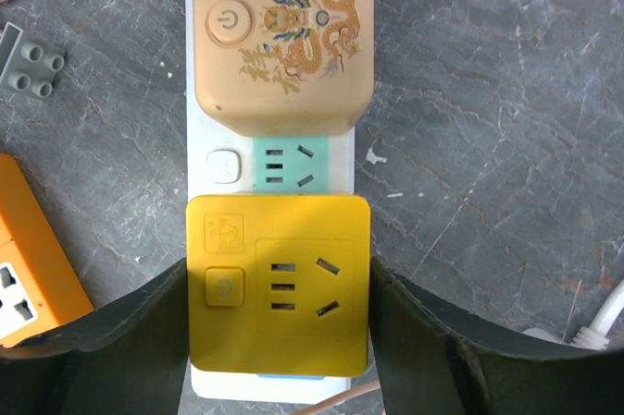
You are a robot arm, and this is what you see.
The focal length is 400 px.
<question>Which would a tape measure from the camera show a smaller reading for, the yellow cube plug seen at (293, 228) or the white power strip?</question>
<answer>the yellow cube plug</answer>
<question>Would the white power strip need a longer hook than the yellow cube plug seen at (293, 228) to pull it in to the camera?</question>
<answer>yes</answer>
